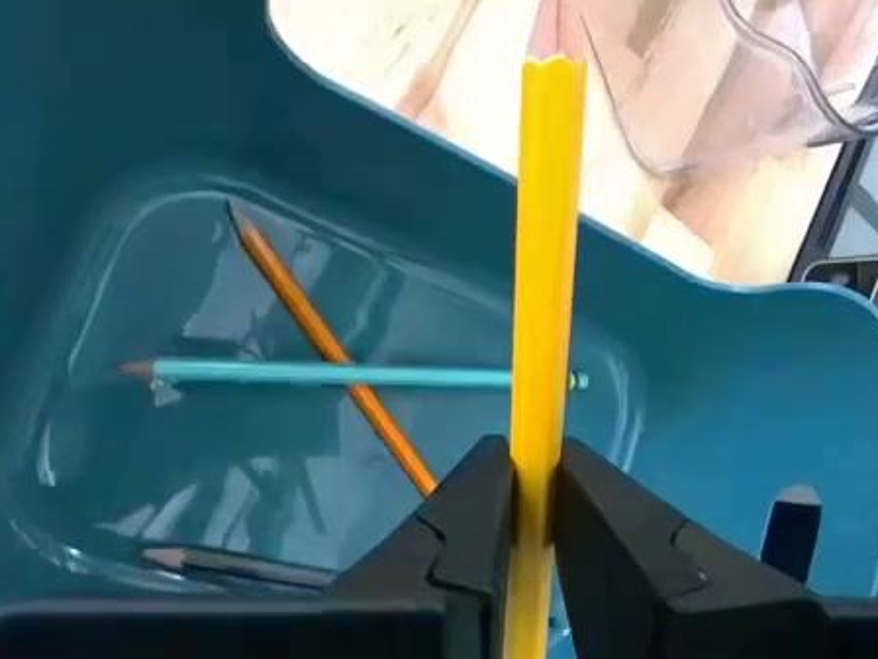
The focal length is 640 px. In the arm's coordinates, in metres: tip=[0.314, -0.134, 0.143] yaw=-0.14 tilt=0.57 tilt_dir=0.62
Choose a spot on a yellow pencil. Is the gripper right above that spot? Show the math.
Yellow pencil: pixel (547, 255)
Where the gripper would land: (352, 423)
Offset right in the picture ≈ -0.013 m (measured parallel to the ground, though from here the point appears right of the landing spot)
Offset up in the picture ≈ 0.032 m
Picture right, in the arm's axes = (cos(yaw), sin(yaw)) = (cos(-0.14), sin(-0.14)) = (0.990, -0.140)
Picture up, in the arm's axes = (-sin(yaw), cos(yaw)) = (0.140, 0.990)
Move = offset right × picture right + offset up × picture up = -0.013 × (0.990, -0.140) + 0.032 × (0.140, 0.990) = (-0.008, 0.034) m
New position = tip + move = (0.314, -0.134) + (-0.008, 0.034) = (0.306, -0.100) m
Length of the move = √((-0.008)² + 0.034²) = 0.035 m
Lined up (within 0.02 m)? 0.035 ≥ 0.02, so no
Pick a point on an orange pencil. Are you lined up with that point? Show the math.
Orange pencil: pixel (324, 344)
Where the gripper would land: (352, 423)
Offset right in the picture ≈ -0.012 m
Offset up in the picture ≈ 0.029 m
Picture right, in the arm's axes = (cos(yaw), sin(yaw)) = (cos(-0.14), sin(-0.14)) = (0.990, -0.140)
Picture up, in the arm's axes = (-sin(yaw), cos(yaw)) = (0.140, 0.990)
Move = offset right × picture right + offset up × picture up = -0.012 × (0.990, -0.140) + 0.029 × (0.140, 0.990) = (-0.008, 0.030) m
New position = tip + move = (0.314, -0.134) + (-0.008, 0.030) = (0.306, -0.104) m
Length of the move = √((-0.008)² + 0.030²) = 0.031 m
Lined up (within 0.02 m)? 0.031 ≥ 0.02, so no
